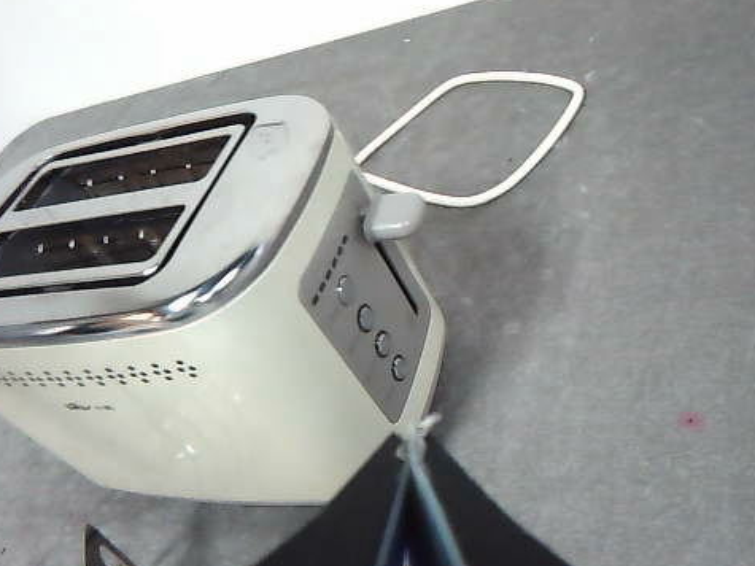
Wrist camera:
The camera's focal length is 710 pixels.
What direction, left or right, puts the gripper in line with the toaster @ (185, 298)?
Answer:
The answer is left.
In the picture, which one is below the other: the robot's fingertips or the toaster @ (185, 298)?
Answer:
The robot's fingertips appear below the toaster @ (185, 298) in the picture.
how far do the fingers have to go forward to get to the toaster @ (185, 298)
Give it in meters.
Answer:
Around 0.15 meters to go.
